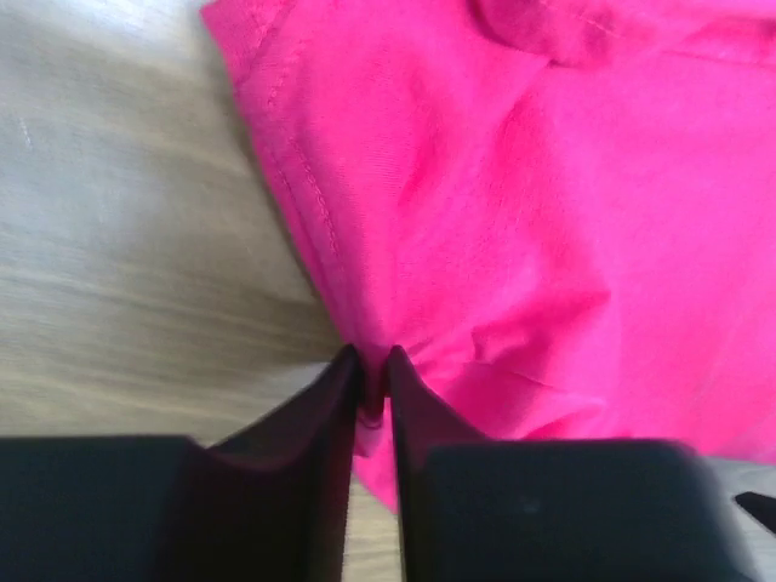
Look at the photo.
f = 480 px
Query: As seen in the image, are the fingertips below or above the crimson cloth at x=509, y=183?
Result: Below.
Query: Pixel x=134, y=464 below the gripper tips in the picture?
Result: Yes.
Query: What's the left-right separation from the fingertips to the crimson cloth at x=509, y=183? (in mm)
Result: 42 millimeters right.
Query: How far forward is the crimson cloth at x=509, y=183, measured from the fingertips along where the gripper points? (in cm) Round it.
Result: 4 centimeters.
